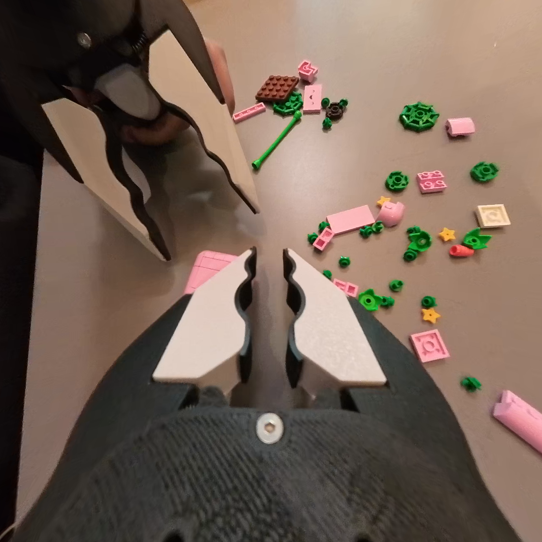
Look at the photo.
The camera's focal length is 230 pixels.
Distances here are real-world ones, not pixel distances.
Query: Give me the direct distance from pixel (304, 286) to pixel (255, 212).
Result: around 0.083 m
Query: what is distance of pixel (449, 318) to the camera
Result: around 0.145 m
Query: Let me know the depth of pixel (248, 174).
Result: around 0.150 m
